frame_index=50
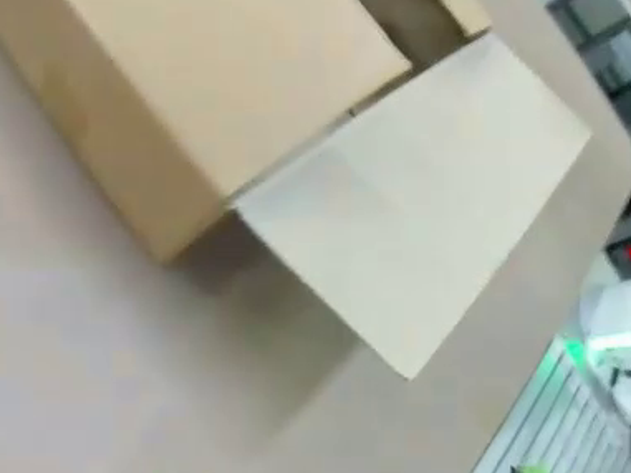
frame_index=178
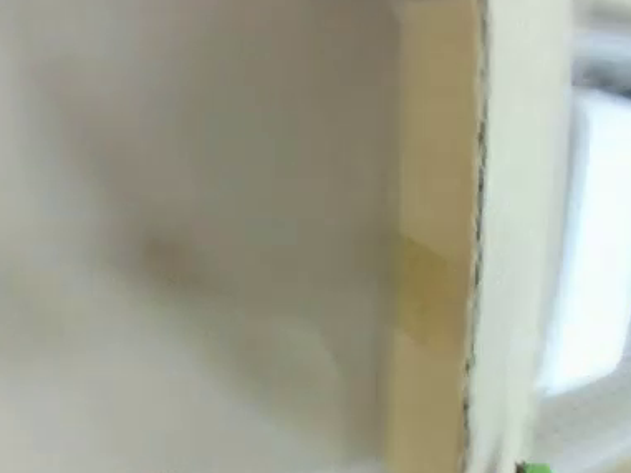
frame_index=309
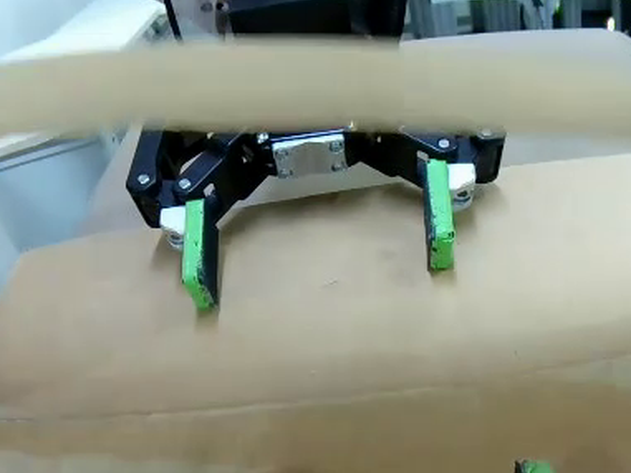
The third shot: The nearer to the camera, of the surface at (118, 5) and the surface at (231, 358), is the surface at (231, 358).
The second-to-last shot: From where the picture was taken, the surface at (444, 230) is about 0.255 m away.
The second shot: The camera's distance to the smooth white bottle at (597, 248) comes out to 0.243 m.
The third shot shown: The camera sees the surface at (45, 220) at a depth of 1.753 m.
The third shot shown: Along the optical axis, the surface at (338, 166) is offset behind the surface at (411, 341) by 0.053 m.
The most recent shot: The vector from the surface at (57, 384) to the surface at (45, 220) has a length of 1.712 m.
